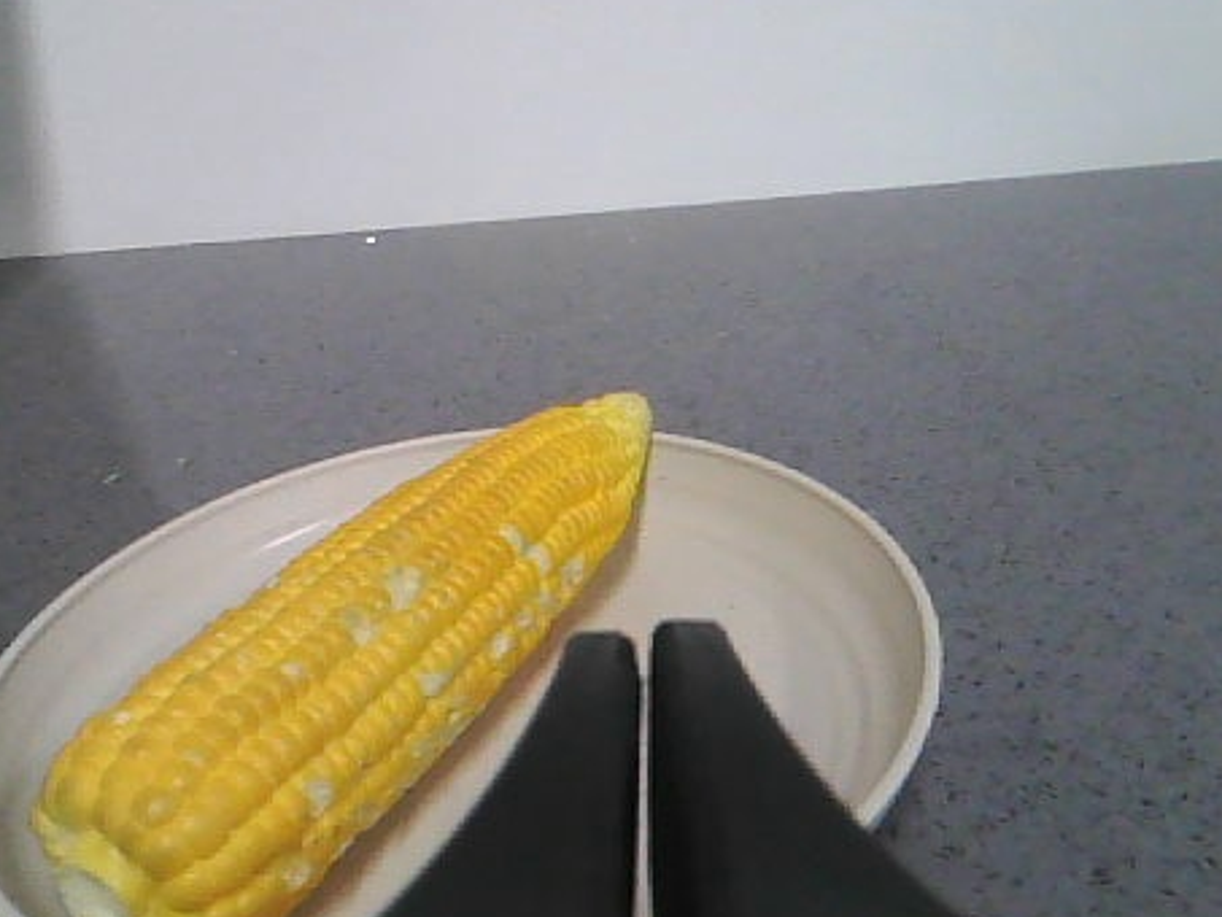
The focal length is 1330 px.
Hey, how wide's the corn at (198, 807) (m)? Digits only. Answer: 0.047
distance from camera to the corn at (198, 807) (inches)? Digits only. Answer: 8.6
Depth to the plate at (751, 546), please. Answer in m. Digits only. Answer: 0.321
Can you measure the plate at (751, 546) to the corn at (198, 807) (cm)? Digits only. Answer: 14.6
